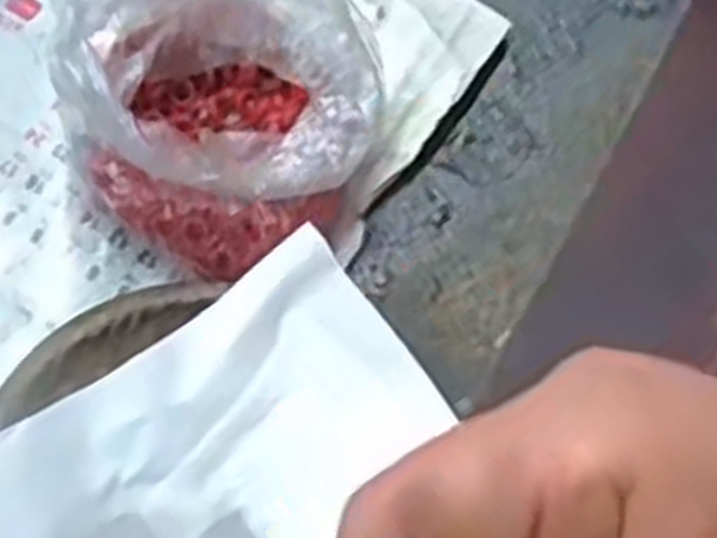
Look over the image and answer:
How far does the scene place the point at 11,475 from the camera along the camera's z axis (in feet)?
0.86

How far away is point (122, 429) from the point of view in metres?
0.28

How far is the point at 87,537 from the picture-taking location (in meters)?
0.27

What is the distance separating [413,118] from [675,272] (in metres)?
0.08

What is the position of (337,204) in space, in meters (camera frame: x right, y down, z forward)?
(-0.006, -0.017, 0.313)

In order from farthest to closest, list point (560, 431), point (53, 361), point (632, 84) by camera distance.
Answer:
1. point (632, 84)
2. point (53, 361)
3. point (560, 431)

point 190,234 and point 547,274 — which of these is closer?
point 190,234

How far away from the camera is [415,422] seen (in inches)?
10.96

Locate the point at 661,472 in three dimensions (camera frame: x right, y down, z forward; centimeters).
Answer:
(4.5, 3.0, 19.0)

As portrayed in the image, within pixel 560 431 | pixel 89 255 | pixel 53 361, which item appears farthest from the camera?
pixel 89 255

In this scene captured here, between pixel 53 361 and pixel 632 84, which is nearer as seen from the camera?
pixel 53 361

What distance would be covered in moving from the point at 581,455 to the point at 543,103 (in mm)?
168

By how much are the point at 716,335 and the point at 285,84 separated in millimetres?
126

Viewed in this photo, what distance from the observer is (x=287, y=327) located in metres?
0.28

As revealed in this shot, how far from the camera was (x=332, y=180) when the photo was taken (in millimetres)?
290

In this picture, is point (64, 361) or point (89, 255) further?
point (89, 255)

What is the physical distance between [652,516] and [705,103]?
18.7cm

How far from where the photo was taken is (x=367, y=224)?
0.32 metres

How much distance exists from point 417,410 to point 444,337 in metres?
0.04

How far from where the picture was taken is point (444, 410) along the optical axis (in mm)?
280

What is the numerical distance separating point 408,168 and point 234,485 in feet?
0.32

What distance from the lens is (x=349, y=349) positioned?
0.927ft

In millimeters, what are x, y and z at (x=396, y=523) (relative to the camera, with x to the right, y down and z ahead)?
(6, 38, 188)
